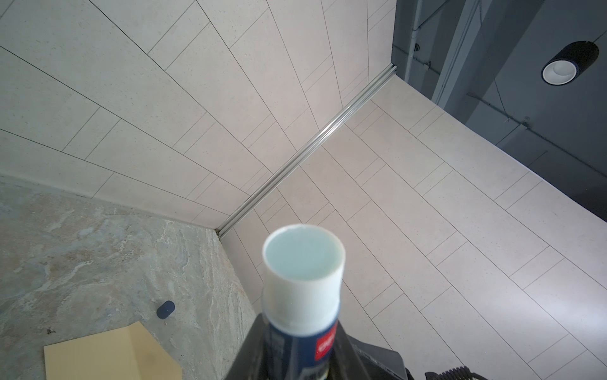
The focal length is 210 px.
Q: How far off is point x=258, y=58 from the yellow-tan envelope near x=108, y=355 (centimetres)?
A: Between the yellow-tan envelope near x=108, y=355 and point x=258, y=58, the distance is 63.3 cm.
Q: From the small dark blue cap near x=165, y=309, how far is point x=242, y=95 (centimetres)?
A: The small dark blue cap near x=165, y=309 and point x=242, y=95 sit about 51.3 cm from each other.
Q: Calculate the distance from the glue stick near x=303, y=279 to point x=491, y=32. Give it in centimetres.
A: In the real scene, the glue stick near x=303, y=279 and point x=491, y=32 are separated by 290.3 cm, point to point.
